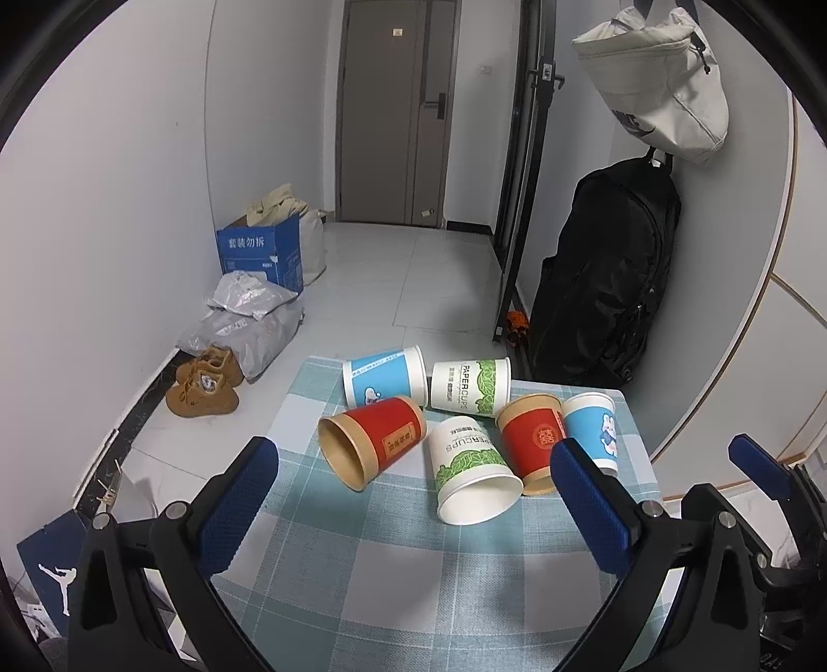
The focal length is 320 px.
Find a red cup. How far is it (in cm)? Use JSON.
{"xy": [360, 442], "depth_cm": 24.0}
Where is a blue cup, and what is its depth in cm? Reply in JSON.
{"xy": [380, 376], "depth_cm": 31.8}
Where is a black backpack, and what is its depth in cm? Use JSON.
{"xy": [604, 280], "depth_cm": 41.3}
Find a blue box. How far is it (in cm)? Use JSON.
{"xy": [268, 250], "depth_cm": 108.4}
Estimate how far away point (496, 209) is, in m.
2.225
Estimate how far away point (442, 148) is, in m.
1.980
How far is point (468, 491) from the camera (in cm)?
25.0
